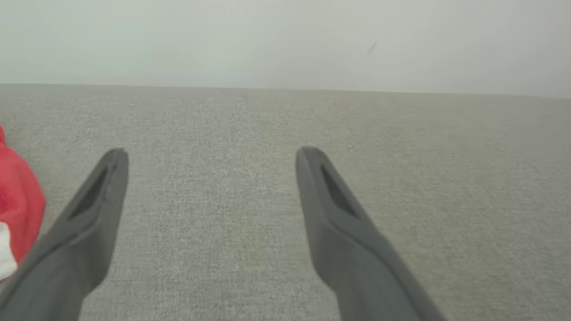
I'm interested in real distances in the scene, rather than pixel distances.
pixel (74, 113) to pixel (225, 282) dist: 0.227 metres
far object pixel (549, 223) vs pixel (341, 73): pixel (341, 73)
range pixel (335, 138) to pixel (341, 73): 0.318 metres
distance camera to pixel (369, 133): 0.372 metres
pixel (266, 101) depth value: 0.408 metres
